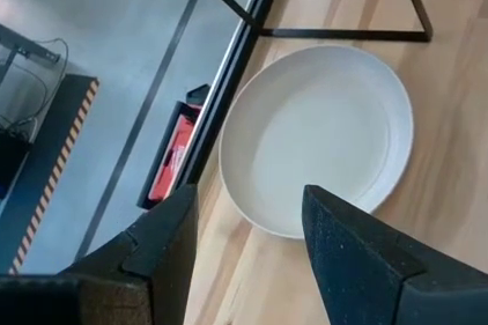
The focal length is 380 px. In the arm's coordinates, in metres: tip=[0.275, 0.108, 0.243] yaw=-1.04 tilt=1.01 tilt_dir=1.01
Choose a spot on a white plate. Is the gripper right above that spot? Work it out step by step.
White plate: pixel (319, 126)
Where the gripper would land: (428, 287)
Gap right in the picture ≈ -0.064 m
Gap up in the picture ≈ 0.162 m
Picture right, in the arm's axes = (cos(yaw), sin(yaw)) = (cos(-1.04), sin(-1.04)) = (0.506, -0.862)
Picture up, in the arm's axes = (-sin(yaw), cos(yaw)) = (0.862, 0.506)
Move = gap right × picture right + gap up × picture up = -0.064 × (0.506, -0.862) + 0.162 × (0.862, 0.506) = (0.107, 0.137) m
Target = tip + move = (0.275, 0.108) + (0.107, 0.137) = (0.382, 0.245) m
Distance to move = √(0.107² + 0.137²) = 0.174 m
Lined up (within 0.02 m)? 0.174 ≥ 0.02, so no
